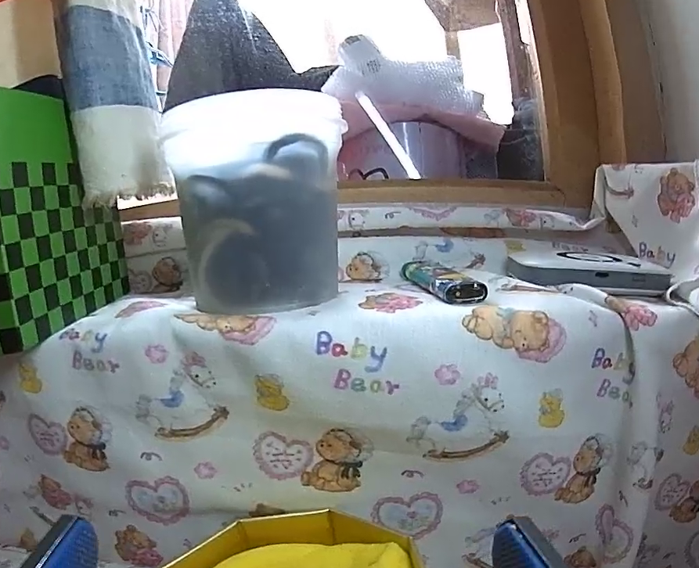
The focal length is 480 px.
**Question:** how far is it the spot at pixel <531, 273> to the spot at pixel <521, 487>
I need it in metres. Digits only.
**Answer:** 0.111

**Question:** Seen from the camera, which is farther off, the spot at pixel <415, 283> or the spot at pixel <299, 174>?
**Answer:** spot at pixel <415, 283>

**Question:** In this image, is the spot at pixel <535, 446> over 0.4m away from the camera?
**Answer:** nope

